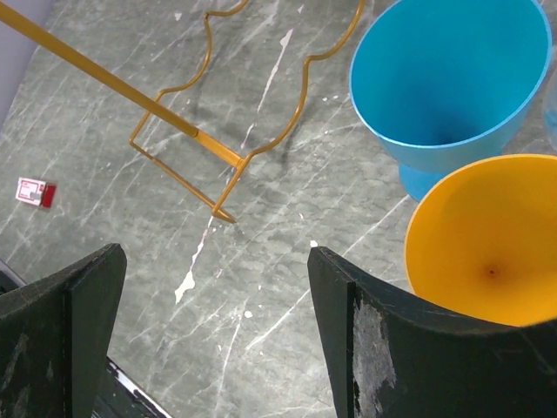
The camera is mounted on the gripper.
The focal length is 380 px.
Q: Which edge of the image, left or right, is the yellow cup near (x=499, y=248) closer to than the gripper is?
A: right
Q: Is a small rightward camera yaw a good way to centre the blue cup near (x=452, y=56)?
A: yes
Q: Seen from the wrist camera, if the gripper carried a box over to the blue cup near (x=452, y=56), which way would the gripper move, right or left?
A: right
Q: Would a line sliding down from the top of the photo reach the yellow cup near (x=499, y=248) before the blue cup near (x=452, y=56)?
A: no
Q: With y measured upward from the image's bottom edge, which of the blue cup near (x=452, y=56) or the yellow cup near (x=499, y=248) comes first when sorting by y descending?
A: the blue cup
